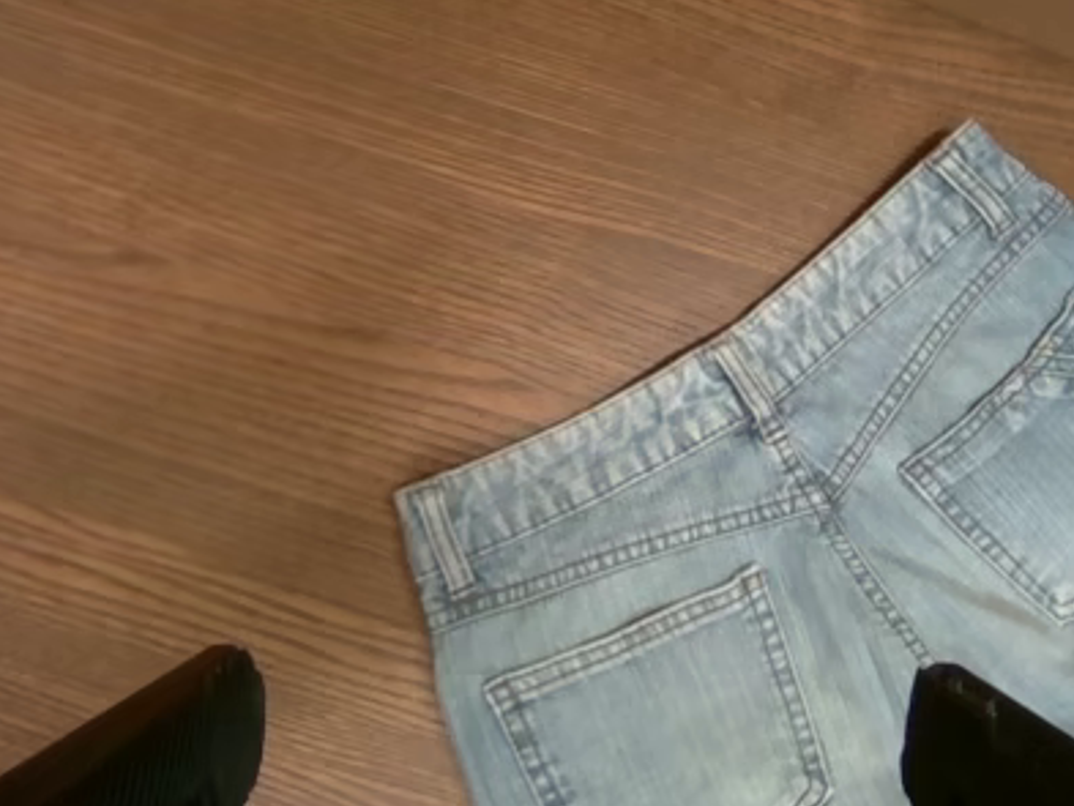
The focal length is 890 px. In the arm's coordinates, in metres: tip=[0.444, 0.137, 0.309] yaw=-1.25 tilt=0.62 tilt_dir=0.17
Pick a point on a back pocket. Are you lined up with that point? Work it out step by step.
Back pocket: pixel (1064, 474)
Spot straight below the gripper: (512, 559)
Error right in the picture ≈ 0.268 m
Error up in the picture ≈ 0.043 m
Picture right, in the arm's axes = (cos(yaw), sin(yaw)) = (cos(-1.25), sin(-1.25)) = (0.315, -0.949)
Picture up, in the arm's axes = (-sin(yaw), cos(yaw)) = (0.949, 0.315)
Move = error right × picture right + error up × picture up = 0.268 × (0.315, -0.949) + 0.043 × (0.949, 0.315) = (0.125, -0.241) m
New position = tip + move = (0.444, 0.137) + (0.125, -0.241) = (0.569, -0.104) m
Distance to move = √(0.125² + (-0.241)²) = 0.271 m
Lined up (within 0.02 m)? 0.271 ≥ 0.02, so no
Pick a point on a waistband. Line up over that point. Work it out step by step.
Waistband: pixel (493, 501)
Spot straight below the gripper: (512, 559)
Error right in the picture ≈ -0.010 m
Error up in the picture ≈ 0.025 m
Picture right, in the arm's axes = (cos(yaw), sin(yaw)) = (cos(-1.25), sin(-1.25)) = (0.315, -0.949)
Picture up, in the arm's axes = (-sin(yaw), cos(yaw)) = (0.949, 0.315)
Move = error right × picture right + error up × picture up = -0.010 × (0.315, -0.949) + 0.025 × (0.949, 0.315) = (0.021, 0.017) m
New position = tip + move = (0.444, 0.137) + (0.021, 0.017) = (0.465, 0.154) m
Distance to move = √(0.021² + 0.017²) = 0.027 m
Lined up before the move (within 0.02 m)? 0.027 ≥ 0.02, so no
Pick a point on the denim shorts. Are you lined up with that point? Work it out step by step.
Denim shorts: pixel (979, 465)
Spot straight below the gripper: (512, 559)
Error right in the picture ≈ 0.225 m
Error up in the picture ≈ 0.045 m
Picture right, in the arm's axes = (cos(yaw), sin(yaw)) = (cos(-1.25), sin(-1.25)) = (0.315, -0.949)
Picture up, in the arm's axes = (-sin(yaw), cos(yaw)) = (0.949, 0.315)
Move = error right × picture right + error up × picture up = 0.225 × (0.315, -0.949) + 0.045 × (0.949, 0.315) = (0.114, -0.199) m
New position = tip + move = (0.444, 0.137) + (0.114, -0.199) = (0.558, -0.062) m
Distance to move = √(0.114² + (-0.199)²) = 0.229 m
Lined up (within 0.02 m)? 0.229 ≥ 0.02, so no
